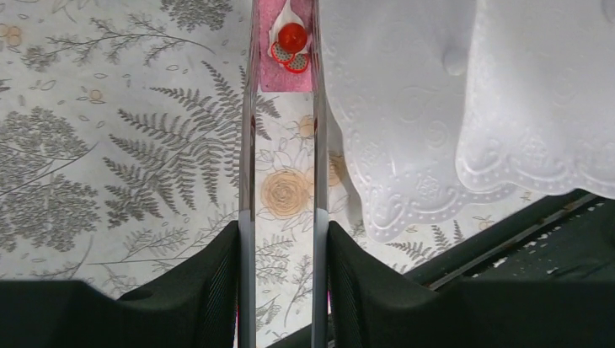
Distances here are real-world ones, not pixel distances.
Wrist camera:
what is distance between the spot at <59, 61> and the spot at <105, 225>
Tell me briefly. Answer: Best guess: 4.8 in.
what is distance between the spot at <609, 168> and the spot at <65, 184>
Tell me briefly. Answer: Best guess: 13.5 in.
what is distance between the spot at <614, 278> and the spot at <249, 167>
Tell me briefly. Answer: Best guess: 16.4 in.
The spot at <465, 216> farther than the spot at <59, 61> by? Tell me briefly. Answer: By about 3.4 in.
